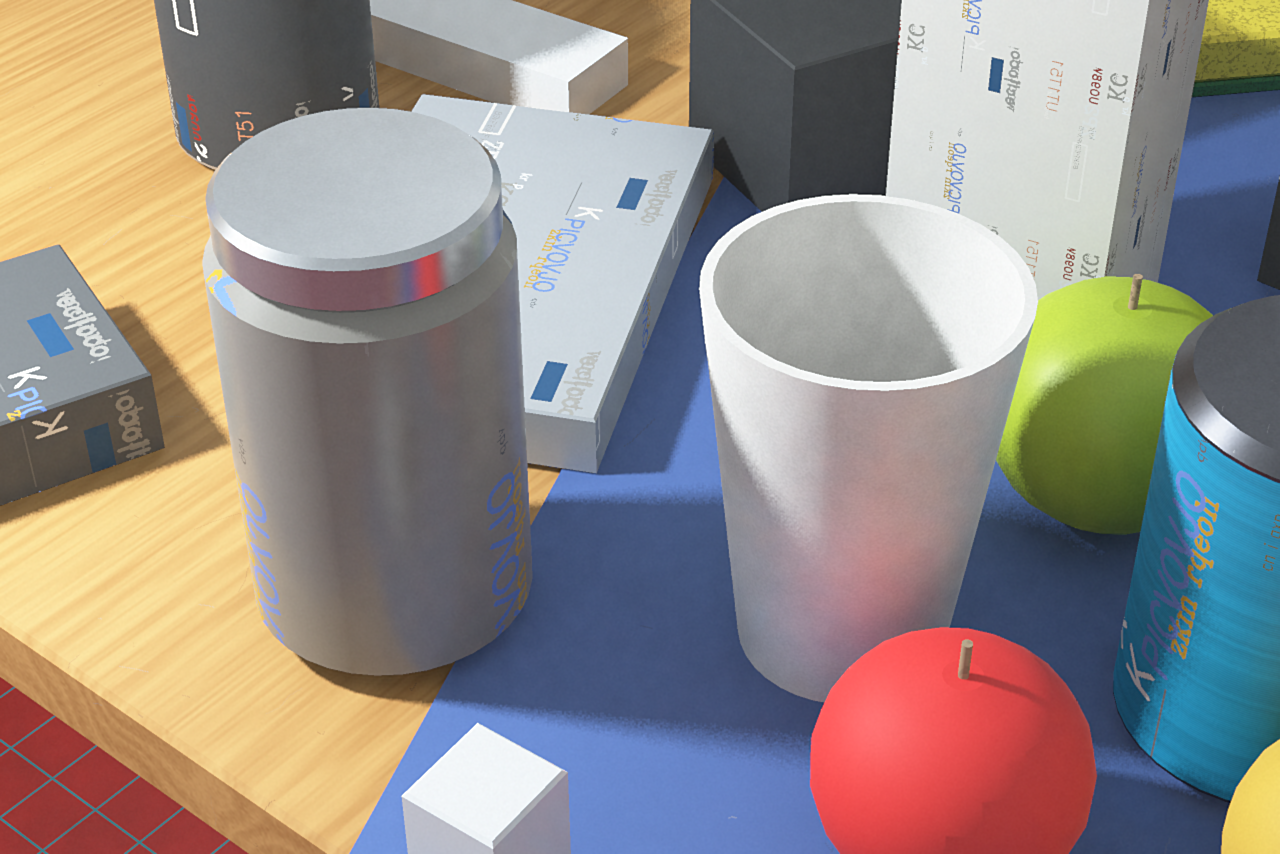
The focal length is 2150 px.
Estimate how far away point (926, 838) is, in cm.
47.5
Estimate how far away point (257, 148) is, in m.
0.522
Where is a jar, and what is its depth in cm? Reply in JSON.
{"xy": [373, 386], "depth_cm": 50.2}
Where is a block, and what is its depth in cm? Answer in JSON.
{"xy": [502, 52], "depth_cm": 79.2}
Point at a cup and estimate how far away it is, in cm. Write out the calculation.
Location: (849, 457)
Edges: (719, 460), (1003, 429)
Size in the image = √((1003 − 719)² + (460 − 429)²) = 286 px
Physical size ≈ 6.9 cm
Distance = focal length × physical size ÷ size in the image = 2150 × 6.9 ÷ 286 = 51.9 cm
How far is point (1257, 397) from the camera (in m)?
0.484
